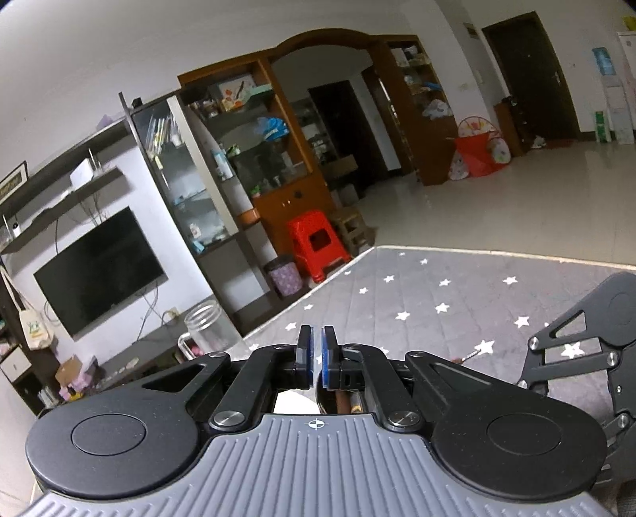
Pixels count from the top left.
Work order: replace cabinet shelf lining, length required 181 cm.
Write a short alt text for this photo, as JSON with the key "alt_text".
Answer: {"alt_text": "Tilted view of a home interior with furniture along the walls, seen from behind a black robotic gripper"}
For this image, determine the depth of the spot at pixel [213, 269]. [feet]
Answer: approximately 6.8 feet
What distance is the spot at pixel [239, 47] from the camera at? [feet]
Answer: approximately 6.6 feet
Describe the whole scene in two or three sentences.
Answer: A tilted, wide-angle view shows a living room with a wall-mounted television, shelves and a wooden cabinet with an arched opening. A grey surface with white stars lies in the middle, with a shiny pale floor beyond it. Black gripper parts fill the bottom of the view.
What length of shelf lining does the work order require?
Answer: The work order requires 181 cm of shelf lining.
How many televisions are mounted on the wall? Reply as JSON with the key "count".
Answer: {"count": 1}
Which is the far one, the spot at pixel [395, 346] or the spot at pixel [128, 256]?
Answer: the spot at pixel [128, 256]
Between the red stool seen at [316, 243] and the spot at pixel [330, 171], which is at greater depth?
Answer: the spot at pixel [330, 171]
